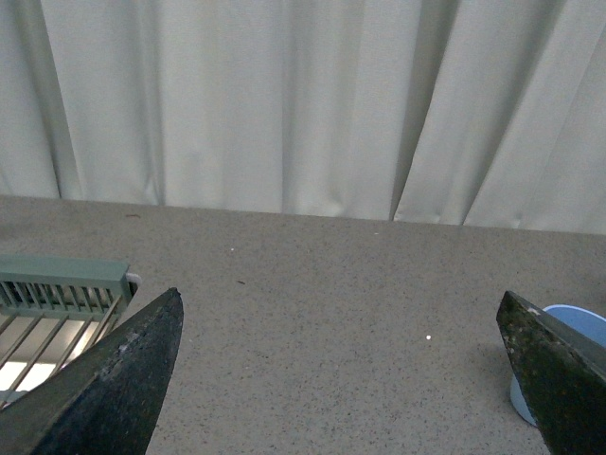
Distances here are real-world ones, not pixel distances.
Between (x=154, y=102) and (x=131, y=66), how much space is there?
0.06 meters

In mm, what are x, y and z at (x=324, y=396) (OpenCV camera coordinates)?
(22, 163, 378)

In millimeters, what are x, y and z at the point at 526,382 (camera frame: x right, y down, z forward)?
(52, 35, 87)

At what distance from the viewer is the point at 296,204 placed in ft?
2.15

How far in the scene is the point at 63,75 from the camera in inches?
20.98

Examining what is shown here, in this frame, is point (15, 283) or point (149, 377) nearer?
point (149, 377)

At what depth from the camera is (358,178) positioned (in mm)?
613

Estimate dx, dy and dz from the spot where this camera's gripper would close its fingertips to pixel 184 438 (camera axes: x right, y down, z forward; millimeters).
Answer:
(-116, 165, 234)

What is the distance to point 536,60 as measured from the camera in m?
0.50

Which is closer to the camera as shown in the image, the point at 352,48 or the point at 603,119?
the point at 352,48

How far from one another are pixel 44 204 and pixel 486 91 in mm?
728

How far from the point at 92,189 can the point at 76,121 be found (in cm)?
11.9

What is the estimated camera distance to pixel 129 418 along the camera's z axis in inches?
2.93

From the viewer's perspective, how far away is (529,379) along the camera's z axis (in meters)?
0.09

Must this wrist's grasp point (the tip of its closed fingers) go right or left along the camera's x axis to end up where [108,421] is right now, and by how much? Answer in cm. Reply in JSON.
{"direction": "left", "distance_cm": 4.5}

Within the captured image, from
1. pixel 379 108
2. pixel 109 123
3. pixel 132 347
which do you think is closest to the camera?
pixel 132 347

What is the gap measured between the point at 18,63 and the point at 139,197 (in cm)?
25.1

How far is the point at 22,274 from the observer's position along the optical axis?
48.2cm

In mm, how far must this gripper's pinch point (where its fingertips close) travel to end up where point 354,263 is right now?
460

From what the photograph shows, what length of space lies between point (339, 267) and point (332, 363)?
0.17 metres

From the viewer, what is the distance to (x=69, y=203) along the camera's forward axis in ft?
2.11

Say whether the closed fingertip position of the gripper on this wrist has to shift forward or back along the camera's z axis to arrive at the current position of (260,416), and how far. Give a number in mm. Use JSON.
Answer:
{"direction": "forward", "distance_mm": 254}

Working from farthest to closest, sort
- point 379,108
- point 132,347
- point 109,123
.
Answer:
1. point 109,123
2. point 379,108
3. point 132,347

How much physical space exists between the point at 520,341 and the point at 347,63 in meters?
0.50

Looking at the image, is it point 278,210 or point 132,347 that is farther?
point 278,210

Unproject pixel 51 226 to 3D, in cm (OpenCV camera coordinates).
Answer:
(-39.5, -1.2, 58.9)

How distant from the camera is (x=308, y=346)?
1.401 ft
